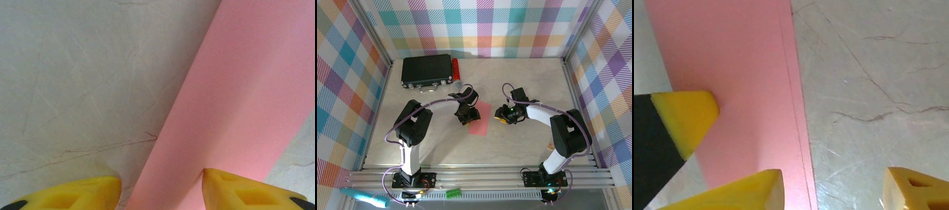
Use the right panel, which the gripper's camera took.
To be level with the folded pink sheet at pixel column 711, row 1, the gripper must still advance 8.9 cm.
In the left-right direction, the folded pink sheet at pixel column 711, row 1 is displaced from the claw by 6.1 cm left.
